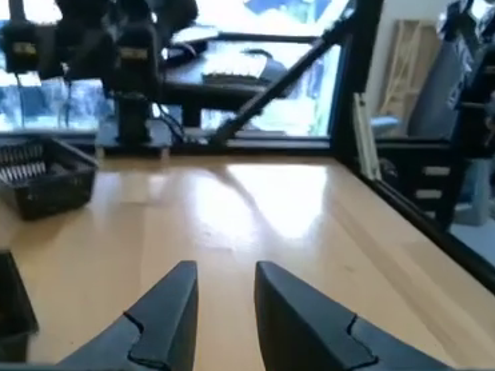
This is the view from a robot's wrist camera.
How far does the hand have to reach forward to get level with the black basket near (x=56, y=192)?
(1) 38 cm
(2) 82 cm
1

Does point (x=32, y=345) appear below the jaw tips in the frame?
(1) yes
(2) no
1

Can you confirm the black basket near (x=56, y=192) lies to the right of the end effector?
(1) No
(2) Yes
1

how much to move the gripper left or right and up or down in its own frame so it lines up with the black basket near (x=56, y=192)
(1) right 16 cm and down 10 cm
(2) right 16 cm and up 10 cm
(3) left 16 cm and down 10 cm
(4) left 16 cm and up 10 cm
3

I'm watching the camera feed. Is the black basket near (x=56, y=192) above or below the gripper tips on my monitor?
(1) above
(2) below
1

